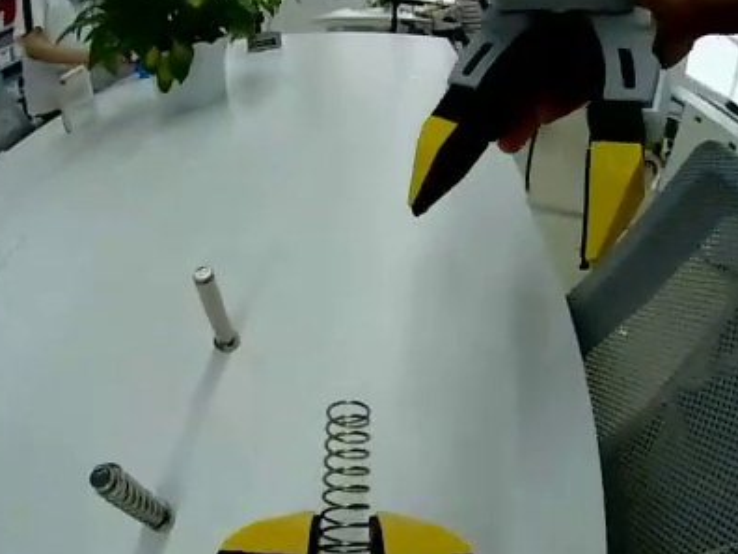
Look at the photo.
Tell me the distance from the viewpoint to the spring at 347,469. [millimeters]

174

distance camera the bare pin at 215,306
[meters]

0.205

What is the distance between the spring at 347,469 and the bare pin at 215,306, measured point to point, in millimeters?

112

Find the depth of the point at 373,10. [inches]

133.8

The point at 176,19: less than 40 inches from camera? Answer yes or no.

Yes.

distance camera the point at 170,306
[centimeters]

25.4

